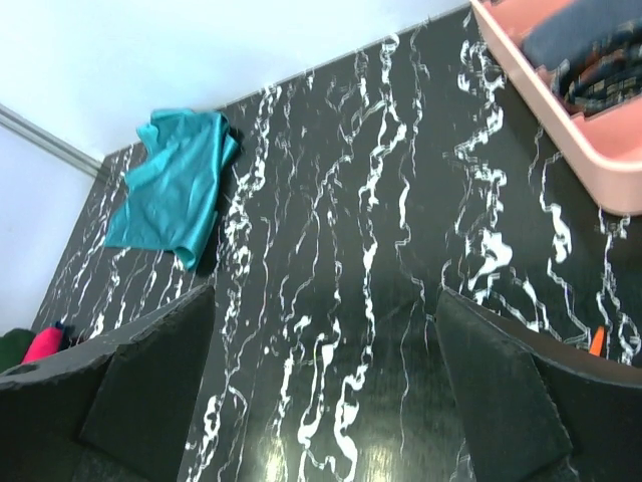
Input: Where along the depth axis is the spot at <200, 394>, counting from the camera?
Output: 46.1 centimetres.
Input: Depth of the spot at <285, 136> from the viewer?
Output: 58.8 centimetres.
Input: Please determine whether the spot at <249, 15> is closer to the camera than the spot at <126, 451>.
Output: No.
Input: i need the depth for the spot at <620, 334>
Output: 27.9 centimetres.
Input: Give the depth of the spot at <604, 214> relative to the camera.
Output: 31.8 centimetres.
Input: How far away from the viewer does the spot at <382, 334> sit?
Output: 37.4 centimetres.
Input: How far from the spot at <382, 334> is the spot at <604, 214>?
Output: 21.3 centimetres.
